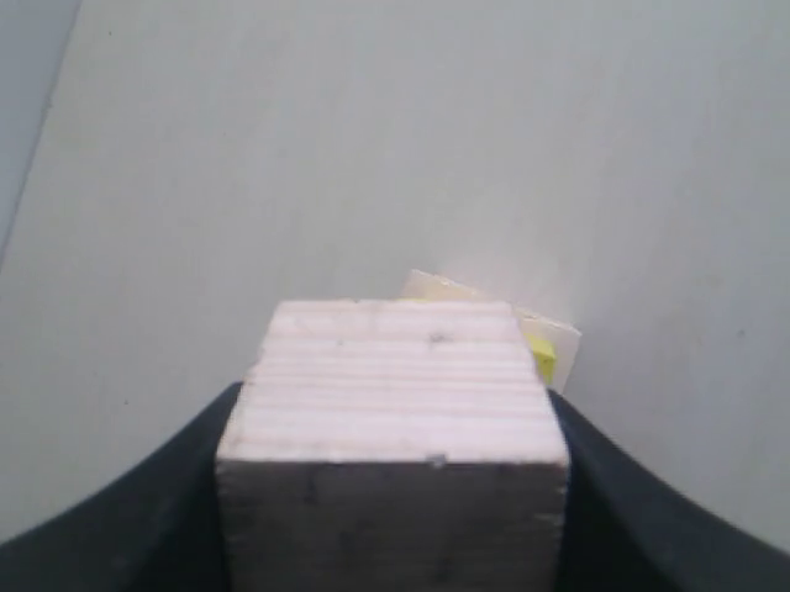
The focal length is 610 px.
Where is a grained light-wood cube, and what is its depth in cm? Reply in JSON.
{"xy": [393, 453], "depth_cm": 8.1}
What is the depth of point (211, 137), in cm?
39.3
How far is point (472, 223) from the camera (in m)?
0.350
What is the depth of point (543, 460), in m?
0.081
